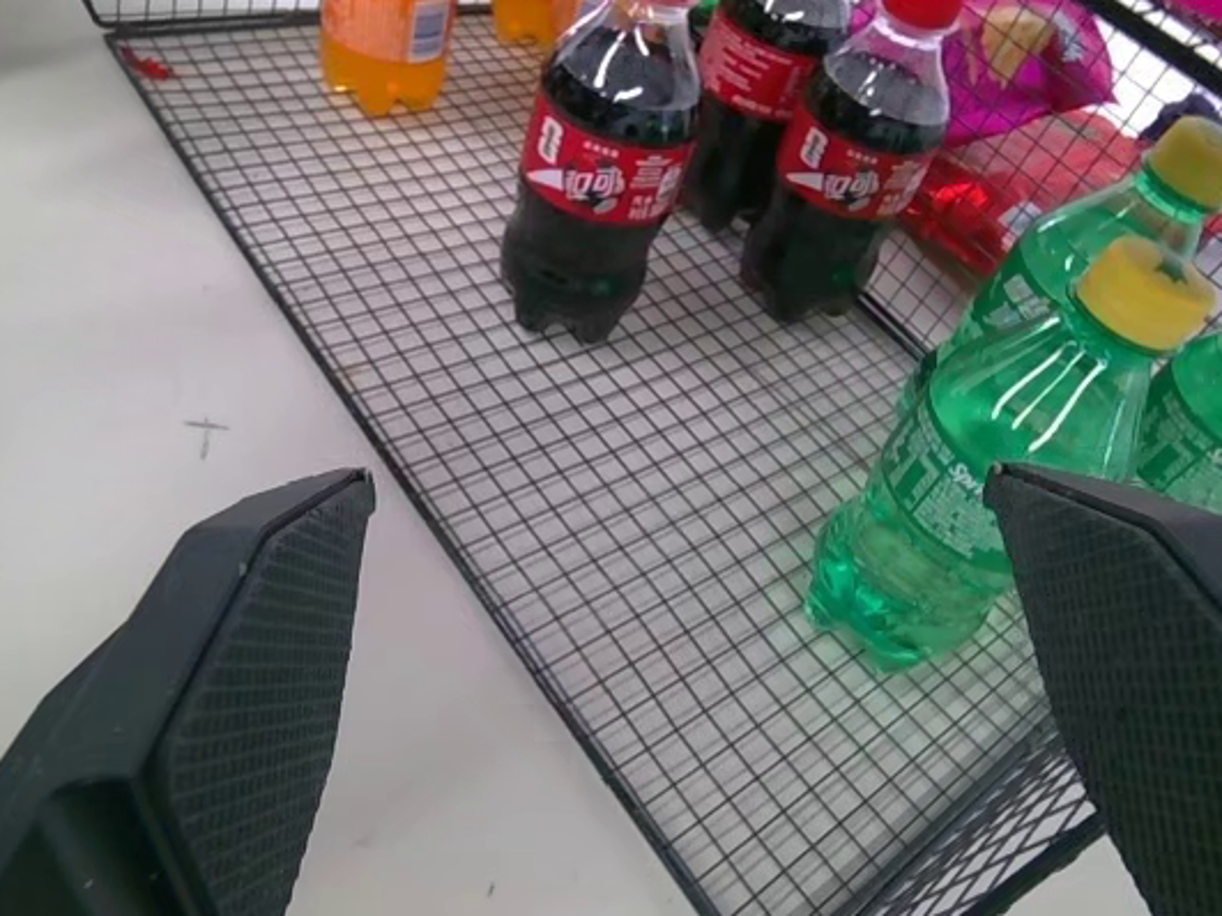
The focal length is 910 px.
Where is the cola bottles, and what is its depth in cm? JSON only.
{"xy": [601, 134], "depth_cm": 31.2}
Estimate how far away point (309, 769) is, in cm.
8.0
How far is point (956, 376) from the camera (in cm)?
25.8
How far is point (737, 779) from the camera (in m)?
0.28
